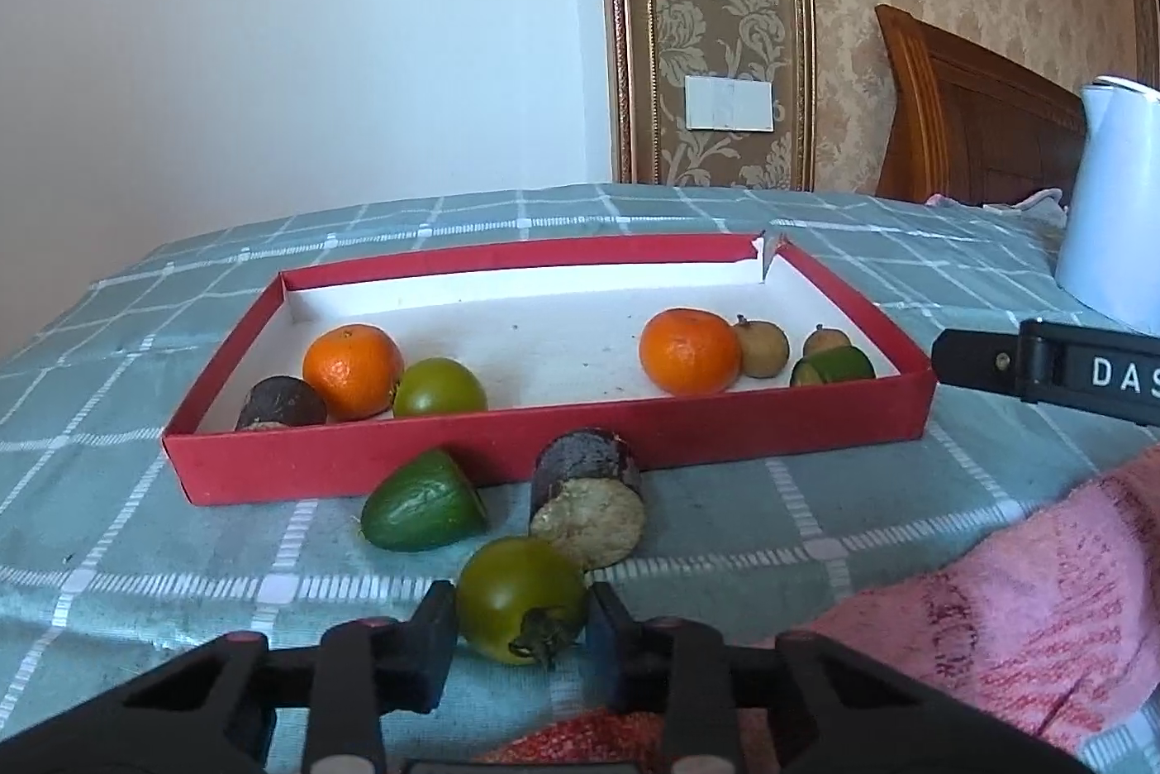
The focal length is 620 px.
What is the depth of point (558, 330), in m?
0.33
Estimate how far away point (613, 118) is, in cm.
80.8
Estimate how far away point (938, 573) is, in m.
0.15
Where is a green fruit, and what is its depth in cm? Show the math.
Position in the image: (427, 505)
Opposite edges: (404, 465), (432, 547)
Size in the image = sqrt((432 - 404)^2 + (547 - 465)^2) = 87 px
True size ≈ 2.7 cm
Distance from the camera = focal length * true size / size in the image = 620 * 2.7 / 87 = 19.2 cm
